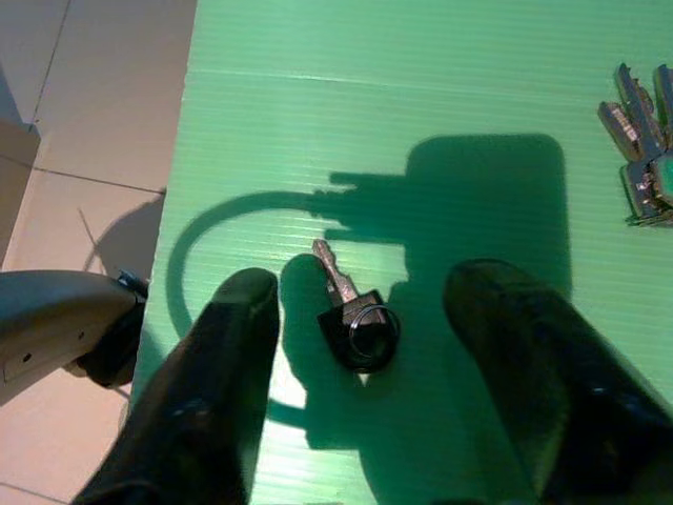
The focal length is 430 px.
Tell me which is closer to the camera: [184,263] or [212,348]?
[212,348]

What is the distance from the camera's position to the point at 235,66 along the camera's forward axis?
147 mm

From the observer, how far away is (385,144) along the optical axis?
139mm

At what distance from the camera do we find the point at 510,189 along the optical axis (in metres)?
0.134

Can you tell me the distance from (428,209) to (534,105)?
0.049 m

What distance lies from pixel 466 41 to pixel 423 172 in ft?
0.155

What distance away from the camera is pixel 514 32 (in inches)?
5.48

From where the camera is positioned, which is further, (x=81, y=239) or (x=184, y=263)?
(x=81, y=239)

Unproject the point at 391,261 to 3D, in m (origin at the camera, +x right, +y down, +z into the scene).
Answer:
(0.017, 0.003, 0.134)

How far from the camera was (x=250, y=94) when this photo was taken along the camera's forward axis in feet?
0.477

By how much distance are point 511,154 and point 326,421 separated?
0.102 metres

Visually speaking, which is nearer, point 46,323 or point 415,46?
point 415,46

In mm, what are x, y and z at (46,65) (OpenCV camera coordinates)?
(-546, -351, 785)

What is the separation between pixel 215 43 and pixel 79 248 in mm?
717

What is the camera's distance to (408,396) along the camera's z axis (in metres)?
0.126

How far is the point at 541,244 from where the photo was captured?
0.432 feet

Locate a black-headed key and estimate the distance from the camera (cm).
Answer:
[353, 310], 12.7 cm

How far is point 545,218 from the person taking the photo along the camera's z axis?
0.132 metres
